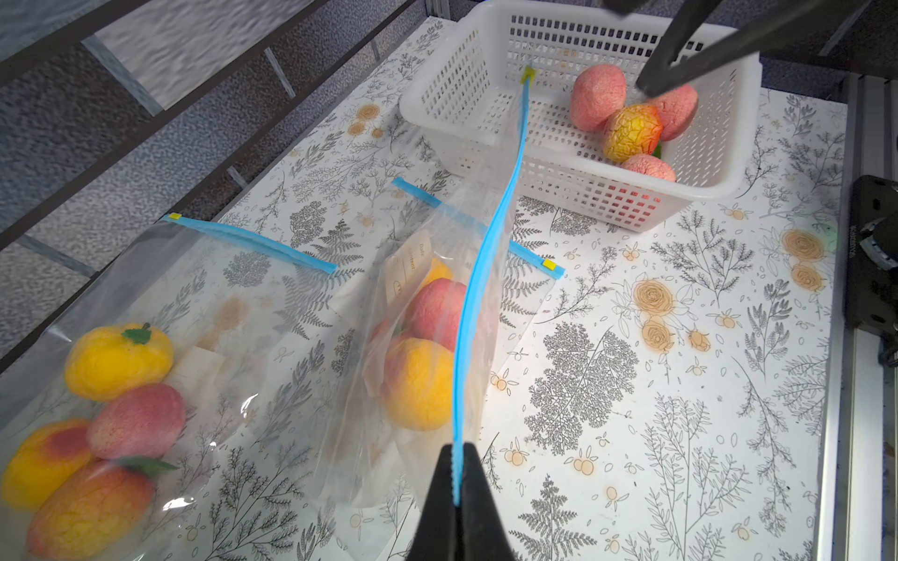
L/R of the blue zipper strip seen at (244,238) w.r.t. gripper	left
the peach seen at (135,427) left or right of hand	left
remaining stroke from fingertips to the blue zipper strip seen at (244,238)	32 cm
TCP to the peach seen at (135,427) along tool axis	13 cm
